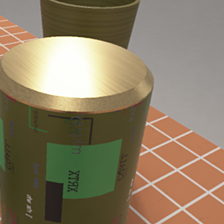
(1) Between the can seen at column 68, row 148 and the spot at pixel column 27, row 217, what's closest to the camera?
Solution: The can seen at column 68, row 148
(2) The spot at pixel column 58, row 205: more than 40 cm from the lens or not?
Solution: Nope
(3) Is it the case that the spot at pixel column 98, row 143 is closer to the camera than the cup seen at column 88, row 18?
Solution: Yep
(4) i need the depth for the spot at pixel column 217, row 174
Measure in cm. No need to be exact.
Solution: Approx. 29 cm
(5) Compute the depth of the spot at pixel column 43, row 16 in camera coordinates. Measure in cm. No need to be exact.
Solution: Approx. 28 cm
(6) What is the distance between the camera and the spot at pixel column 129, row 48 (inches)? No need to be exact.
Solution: Approx. 107 in
